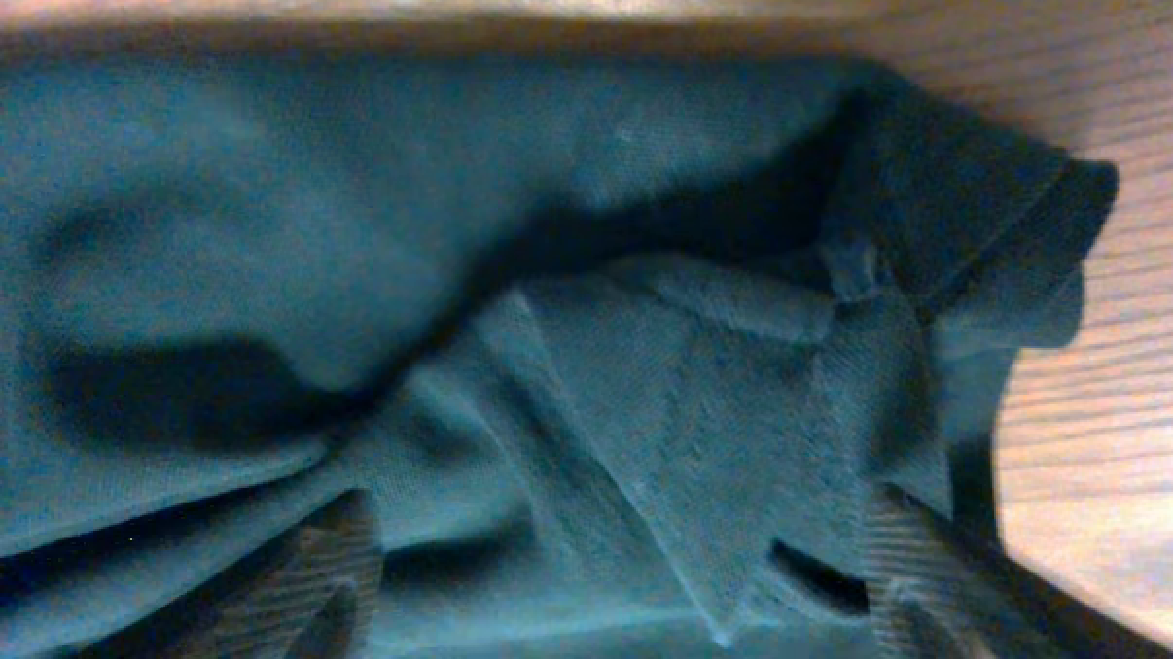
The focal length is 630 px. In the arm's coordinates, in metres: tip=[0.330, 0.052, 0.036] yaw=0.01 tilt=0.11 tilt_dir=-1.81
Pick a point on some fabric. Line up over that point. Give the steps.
Fabric: at (607, 306)
Going straight down, the gripper lands at: (622, 384)
Offset right in the picture ≈ -0.004 m
Offset up in the picture ≈ 0.015 m
Picture right, in the arm's axes = (cos(yaw), sin(yaw)) = (cos(0.01), sin(0.01)) = (1.000, 0.010)
Picture up, in the arm's axes = (-sin(yaw), cos(yaw)) = (-0.010, 1.000)
Move = offset right · picture right + offset up · picture up = -0.004 · (1.000, 0.010) + 0.015 · (-0.010, 1.000) = (-0.004, 0.015) m
New position = tip + move = (0.330, 0.052) + (-0.004, 0.015) = (0.326, 0.067) m
Length of the move = √((-0.004)² + 0.015²) = 0.016 m
Lined up before the move (within 0.02 m)? 0.016 < 0.02, so yes
